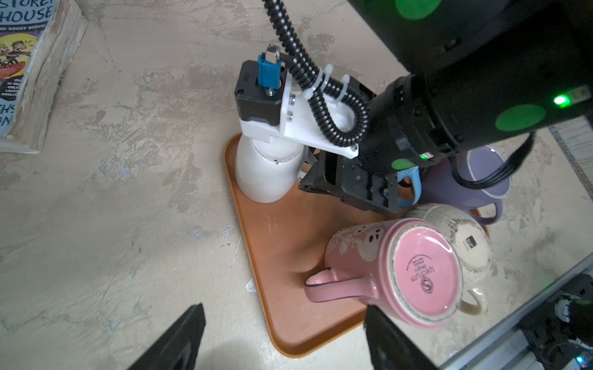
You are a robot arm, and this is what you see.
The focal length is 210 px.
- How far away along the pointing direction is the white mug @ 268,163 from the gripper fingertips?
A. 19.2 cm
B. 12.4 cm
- B
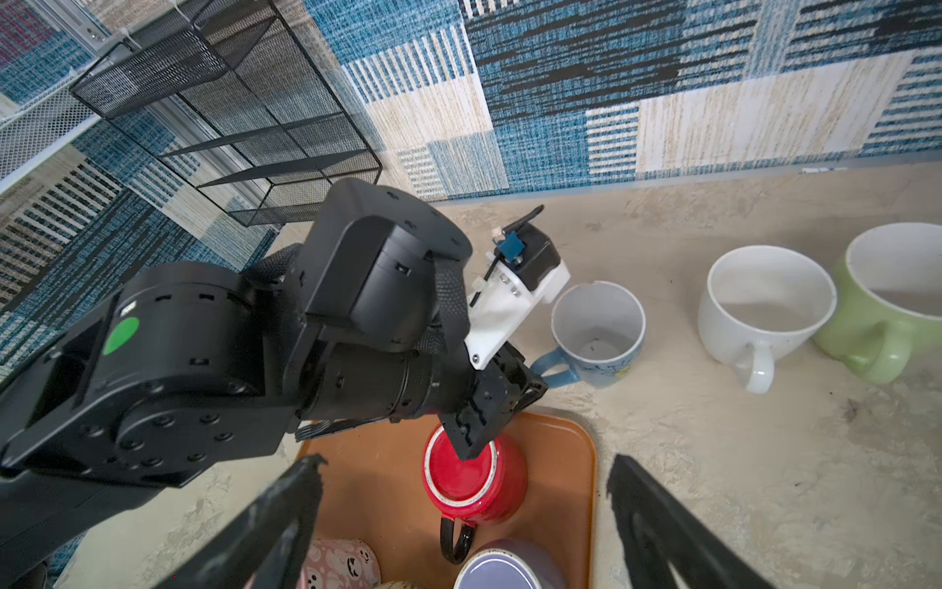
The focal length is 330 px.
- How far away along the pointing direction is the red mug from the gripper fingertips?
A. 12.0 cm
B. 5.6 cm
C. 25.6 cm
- A
